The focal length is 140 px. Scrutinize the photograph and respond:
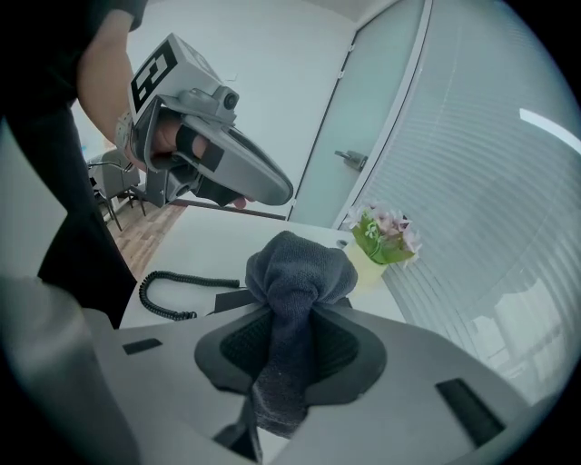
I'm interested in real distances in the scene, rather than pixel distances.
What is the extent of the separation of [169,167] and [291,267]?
0.485 ft

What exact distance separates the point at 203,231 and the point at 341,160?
0.788 m

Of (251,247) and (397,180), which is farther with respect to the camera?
(397,180)

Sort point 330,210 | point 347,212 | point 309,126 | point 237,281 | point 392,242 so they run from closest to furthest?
point 237,281 < point 392,242 < point 347,212 < point 330,210 < point 309,126

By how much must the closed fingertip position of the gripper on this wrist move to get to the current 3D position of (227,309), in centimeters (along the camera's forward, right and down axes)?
(6.3, -8.3, 5.5)

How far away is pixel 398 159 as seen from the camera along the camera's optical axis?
37.8 centimetres

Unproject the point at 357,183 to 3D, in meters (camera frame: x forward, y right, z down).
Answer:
(0.540, 0.283, -0.211)

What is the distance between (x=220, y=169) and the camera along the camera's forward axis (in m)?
0.091

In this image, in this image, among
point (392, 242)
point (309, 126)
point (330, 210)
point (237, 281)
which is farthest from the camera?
point (309, 126)

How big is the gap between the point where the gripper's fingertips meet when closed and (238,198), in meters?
0.111

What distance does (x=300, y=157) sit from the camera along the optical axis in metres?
1.276

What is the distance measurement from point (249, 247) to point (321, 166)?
943mm

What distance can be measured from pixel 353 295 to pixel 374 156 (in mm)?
509

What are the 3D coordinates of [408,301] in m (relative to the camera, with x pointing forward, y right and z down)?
(0.291, 0.329, 0.191)

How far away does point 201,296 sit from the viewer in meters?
0.195

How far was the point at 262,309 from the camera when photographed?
90 millimetres

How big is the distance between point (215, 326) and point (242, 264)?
0.734 feet

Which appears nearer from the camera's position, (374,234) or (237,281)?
(237,281)

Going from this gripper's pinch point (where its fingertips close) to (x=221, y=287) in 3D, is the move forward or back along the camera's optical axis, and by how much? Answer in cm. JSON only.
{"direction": "forward", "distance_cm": 11.4}

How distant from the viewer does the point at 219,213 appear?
1.226ft

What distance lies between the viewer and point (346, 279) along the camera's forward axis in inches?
4.37

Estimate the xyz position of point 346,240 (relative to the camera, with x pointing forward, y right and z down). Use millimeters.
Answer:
(472, 196, 26)

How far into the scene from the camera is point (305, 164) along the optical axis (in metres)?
1.322

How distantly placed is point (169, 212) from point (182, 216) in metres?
1.561

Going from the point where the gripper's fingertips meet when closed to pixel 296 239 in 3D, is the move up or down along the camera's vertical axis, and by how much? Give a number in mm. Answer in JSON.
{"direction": "up", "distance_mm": 48}

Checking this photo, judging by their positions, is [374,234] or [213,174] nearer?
[213,174]

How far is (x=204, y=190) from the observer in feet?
0.479
